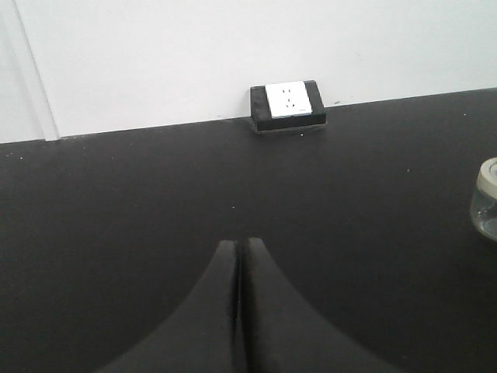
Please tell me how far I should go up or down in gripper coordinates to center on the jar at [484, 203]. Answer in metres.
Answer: 0.127 metres down
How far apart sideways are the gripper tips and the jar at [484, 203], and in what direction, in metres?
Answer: 0.282 metres right
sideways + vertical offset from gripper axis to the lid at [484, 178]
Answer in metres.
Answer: 0.279 metres right and 0.097 metres down
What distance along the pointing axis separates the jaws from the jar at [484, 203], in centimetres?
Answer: 28.9 centimetres
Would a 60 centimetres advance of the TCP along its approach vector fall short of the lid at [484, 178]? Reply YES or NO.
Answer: NO
